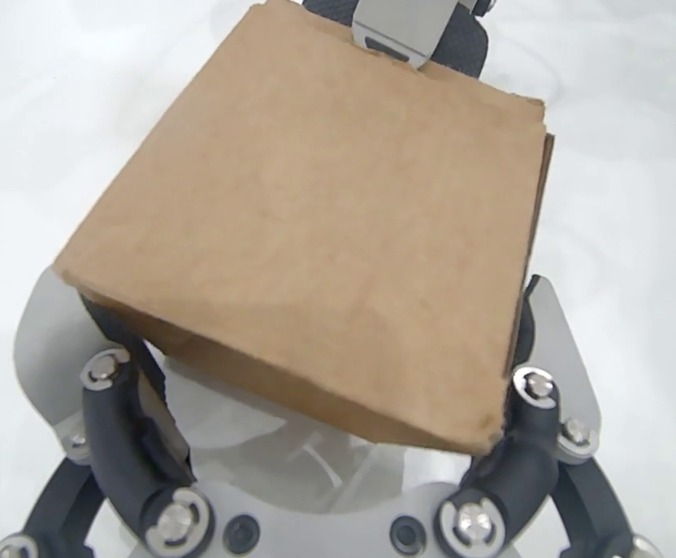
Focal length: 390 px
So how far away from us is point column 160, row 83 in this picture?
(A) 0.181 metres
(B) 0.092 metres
A
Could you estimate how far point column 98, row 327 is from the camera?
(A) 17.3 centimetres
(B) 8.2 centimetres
B
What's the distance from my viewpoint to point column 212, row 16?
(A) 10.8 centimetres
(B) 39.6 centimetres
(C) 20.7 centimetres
C
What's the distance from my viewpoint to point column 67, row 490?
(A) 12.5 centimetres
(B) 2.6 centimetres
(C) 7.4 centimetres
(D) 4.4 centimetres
C
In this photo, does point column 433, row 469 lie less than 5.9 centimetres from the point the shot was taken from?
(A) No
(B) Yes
A
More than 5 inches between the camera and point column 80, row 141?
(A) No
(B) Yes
B
